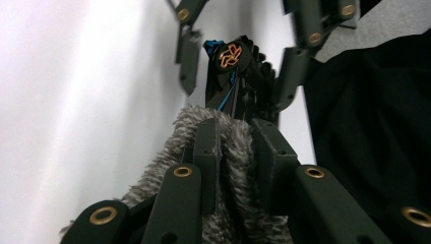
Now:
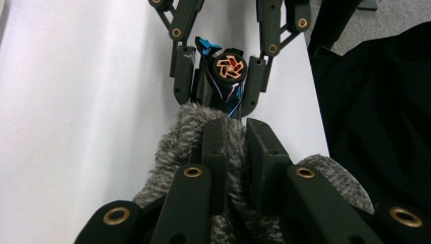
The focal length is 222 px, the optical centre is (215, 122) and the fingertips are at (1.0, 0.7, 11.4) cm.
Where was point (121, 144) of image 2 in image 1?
[104, 131]
